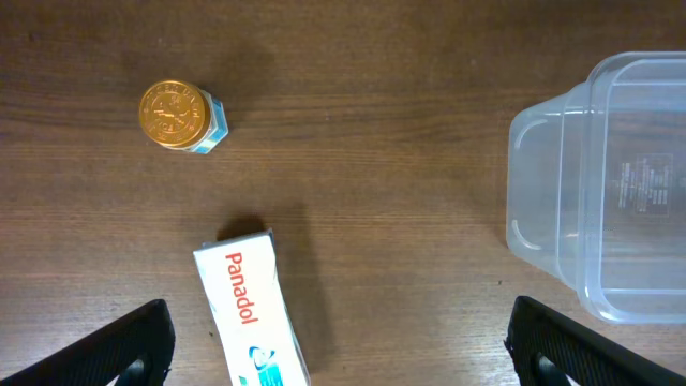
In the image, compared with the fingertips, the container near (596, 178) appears higher.
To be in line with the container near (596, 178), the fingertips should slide 0.124 meters to the right.
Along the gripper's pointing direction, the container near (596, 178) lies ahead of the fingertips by 0.084 meters.
